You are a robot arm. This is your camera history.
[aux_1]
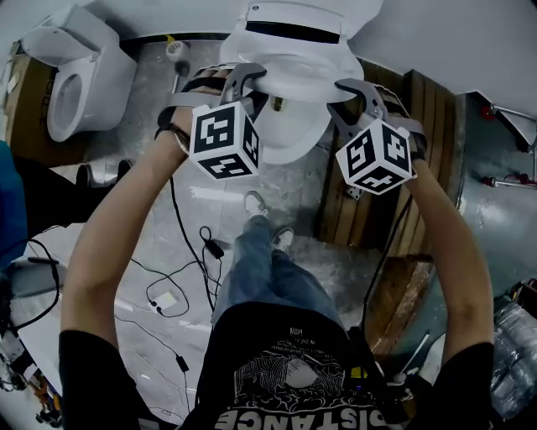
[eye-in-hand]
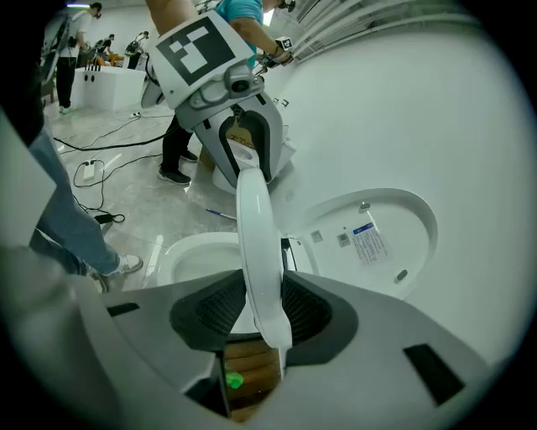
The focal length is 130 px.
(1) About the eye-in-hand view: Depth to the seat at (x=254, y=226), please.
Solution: 10.9 centimeters or so.
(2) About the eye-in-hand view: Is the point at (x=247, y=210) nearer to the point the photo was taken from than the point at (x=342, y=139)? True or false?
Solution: true
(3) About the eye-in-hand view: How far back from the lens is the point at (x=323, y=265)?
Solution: Roughly 44.6 centimeters from the viewpoint.
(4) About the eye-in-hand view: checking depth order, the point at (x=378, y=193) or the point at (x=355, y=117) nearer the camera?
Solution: the point at (x=378, y=193)
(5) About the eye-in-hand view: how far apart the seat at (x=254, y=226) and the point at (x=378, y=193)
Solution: Close to 49.5 centimeters.
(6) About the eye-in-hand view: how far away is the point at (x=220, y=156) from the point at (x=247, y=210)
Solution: I'd say 8.0 centimeters.
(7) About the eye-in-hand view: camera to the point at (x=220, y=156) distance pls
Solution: 14.2 centimeters from the camera.
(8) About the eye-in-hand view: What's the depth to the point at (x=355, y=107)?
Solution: About 67.7 centimeters from the camera.
